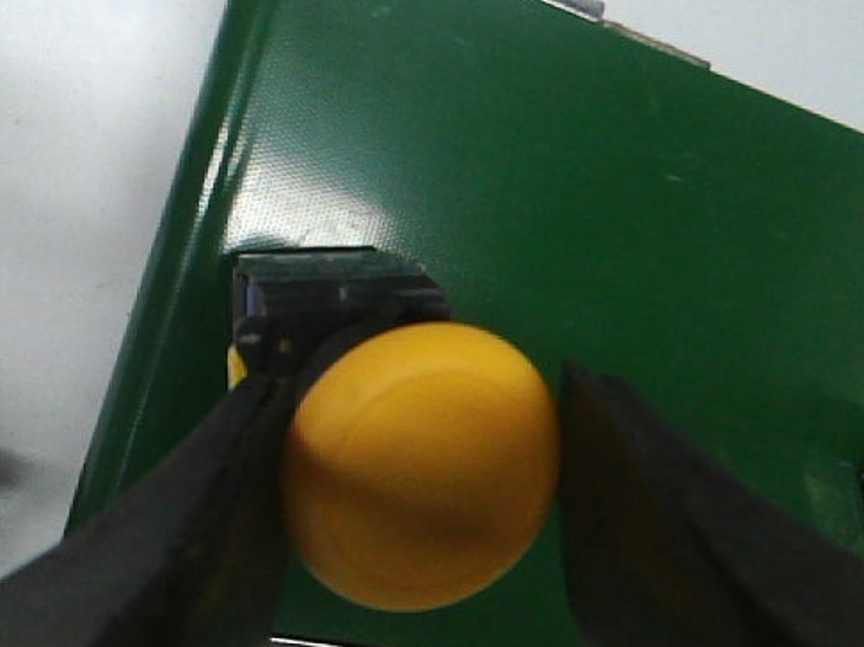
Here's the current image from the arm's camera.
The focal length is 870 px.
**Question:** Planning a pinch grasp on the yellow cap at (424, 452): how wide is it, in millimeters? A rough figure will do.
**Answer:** about 37 mm

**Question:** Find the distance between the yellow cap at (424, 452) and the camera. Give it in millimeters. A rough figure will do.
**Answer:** about 113 mm

